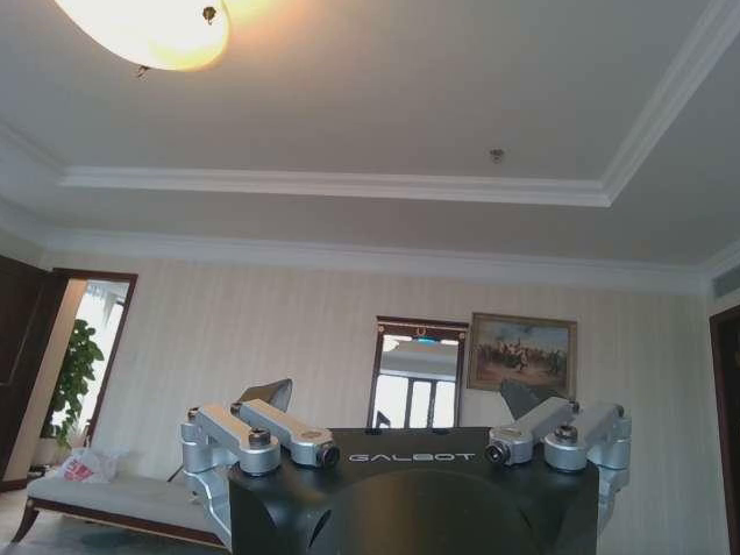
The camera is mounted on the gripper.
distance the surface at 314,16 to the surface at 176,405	3.22 m
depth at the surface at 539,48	1.90 m
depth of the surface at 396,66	2.09 m
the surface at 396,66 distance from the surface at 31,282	3.93 m
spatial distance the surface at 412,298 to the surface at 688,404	2.16 m
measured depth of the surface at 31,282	4.15 m
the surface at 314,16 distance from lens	1.88 m
